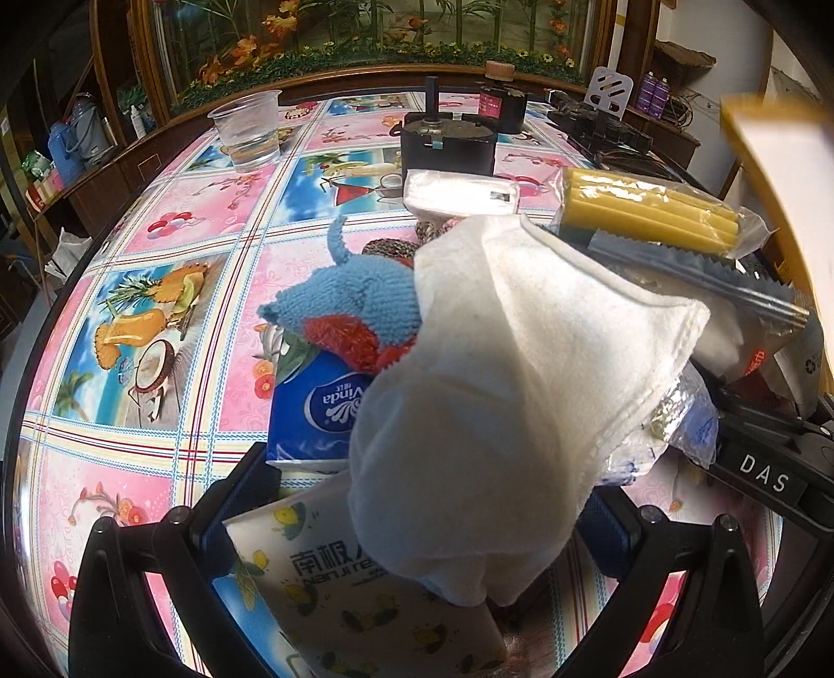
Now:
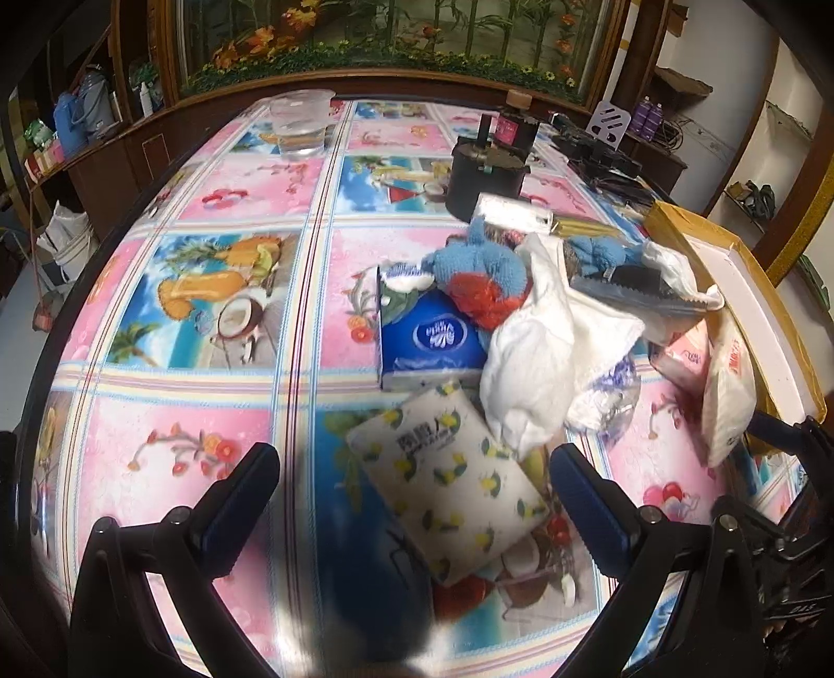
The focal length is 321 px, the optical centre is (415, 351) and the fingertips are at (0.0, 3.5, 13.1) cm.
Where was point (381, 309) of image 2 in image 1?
[279, 360]
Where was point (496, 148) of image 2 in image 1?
[460, 120]
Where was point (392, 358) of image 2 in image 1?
[276, 437]
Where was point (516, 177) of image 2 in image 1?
[482, 150]
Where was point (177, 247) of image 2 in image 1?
[117, 285]
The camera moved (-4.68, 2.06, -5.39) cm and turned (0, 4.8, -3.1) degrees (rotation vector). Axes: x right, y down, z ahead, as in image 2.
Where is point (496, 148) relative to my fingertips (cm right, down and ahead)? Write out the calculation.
In image 1: (460, 120)
Lens distortion: too large to triangulate
Estimated depth ≈ 22.9 cm
Right of the camera ≈ 7.0 cm
Down from the camera ≈ -17.4 cm
From the fingertips = (right, down, depth) - fingertips = (7.0, -17.4, 22.9) - (0.0, 3.5, 13.1) = (7.0, -20.9, 9.8) cm
Between the fingers? no
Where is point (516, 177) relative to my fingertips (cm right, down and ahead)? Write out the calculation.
In image 1: (482, 150)
Lens distortion: too large to triangulate
Estimated depth ≈ 21.2 cm
Right of the camera ≈ 7.8 cm
Down from the camera ≈ -13.4 cm
From the fingertips = (right, down, depth) - fingertips = (7.8, -13.4, 21.2) - (0.0, 3.5, 13.1) = (7.8, -16.9, 8.1) cm
Between the fingers? no
